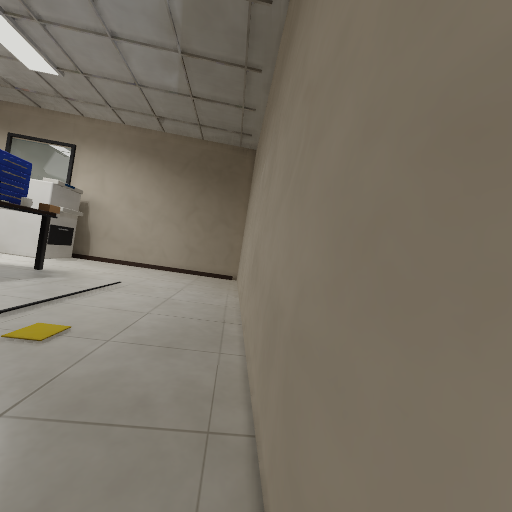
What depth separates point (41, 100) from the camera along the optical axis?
4.501m

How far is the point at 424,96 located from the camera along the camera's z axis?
224mm

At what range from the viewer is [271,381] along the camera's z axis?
65.2 centimetres

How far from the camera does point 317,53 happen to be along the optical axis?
700 millimetres

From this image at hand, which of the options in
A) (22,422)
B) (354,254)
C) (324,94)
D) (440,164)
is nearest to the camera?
(440,164)

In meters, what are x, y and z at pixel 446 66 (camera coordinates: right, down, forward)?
(0.163, -0.162, 0.203)

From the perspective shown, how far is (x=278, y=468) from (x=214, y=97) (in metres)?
4.324

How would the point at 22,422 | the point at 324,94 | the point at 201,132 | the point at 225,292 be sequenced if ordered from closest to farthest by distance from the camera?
the point at 324,94, the point at 22,422, the point at 225,292, the point at 201,132

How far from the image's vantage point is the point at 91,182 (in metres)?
4.887

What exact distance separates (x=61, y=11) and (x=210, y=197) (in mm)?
3111

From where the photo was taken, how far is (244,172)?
518.3 centimetres

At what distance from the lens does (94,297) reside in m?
2.096

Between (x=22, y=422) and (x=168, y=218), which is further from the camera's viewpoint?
(x=168, y=218)

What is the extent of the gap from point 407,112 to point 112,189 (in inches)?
227.16

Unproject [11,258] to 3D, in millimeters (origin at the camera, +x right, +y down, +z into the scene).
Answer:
(-3662, 37, 3551)

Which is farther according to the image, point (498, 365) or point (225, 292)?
point (225, 292)

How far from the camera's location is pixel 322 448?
12.41 inches

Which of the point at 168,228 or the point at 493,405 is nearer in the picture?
the point at 493,405

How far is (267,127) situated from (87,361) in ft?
8.318

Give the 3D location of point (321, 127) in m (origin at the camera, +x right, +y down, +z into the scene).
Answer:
(0.150, -0.295, 0.545)

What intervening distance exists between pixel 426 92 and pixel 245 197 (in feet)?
16.758

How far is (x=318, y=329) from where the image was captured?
1.272ft

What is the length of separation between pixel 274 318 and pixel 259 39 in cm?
312.5
